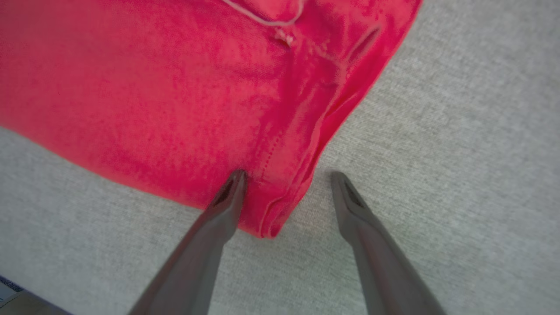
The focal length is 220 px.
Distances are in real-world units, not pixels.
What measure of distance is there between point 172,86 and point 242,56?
32 millimetres

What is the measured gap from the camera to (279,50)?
8.2 cm

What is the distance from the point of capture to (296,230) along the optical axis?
3.95 inches

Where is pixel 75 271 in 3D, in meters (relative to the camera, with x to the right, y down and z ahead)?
(-0.123, 0.070, 0.124)

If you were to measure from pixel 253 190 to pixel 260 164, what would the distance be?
0.043ft

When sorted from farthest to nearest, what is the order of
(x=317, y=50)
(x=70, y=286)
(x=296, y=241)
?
(x=70, y=286), (x=296, y=241), (x=317, y=50)

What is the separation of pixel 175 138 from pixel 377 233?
0.286 feet

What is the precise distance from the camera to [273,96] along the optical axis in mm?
86

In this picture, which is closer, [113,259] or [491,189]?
[491,189]

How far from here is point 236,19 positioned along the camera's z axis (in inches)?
3.14

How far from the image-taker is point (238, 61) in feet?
0.274

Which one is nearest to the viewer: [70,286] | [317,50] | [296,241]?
[317,50]

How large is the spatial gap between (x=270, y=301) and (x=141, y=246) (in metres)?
0.075

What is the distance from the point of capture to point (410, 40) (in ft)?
0.255

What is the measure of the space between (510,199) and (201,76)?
0.141 meters

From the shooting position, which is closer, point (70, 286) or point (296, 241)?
point (296, 241)

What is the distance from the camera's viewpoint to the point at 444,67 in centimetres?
7.9

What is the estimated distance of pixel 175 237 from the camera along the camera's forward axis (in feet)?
0.355

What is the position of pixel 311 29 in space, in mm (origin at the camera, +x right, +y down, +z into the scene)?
(12, -45, 77)

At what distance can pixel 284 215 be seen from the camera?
97 mm

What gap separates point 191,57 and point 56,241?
136mm

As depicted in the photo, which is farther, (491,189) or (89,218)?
(89,218)

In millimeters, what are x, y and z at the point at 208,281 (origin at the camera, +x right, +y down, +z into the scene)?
(-22, 39, 66)
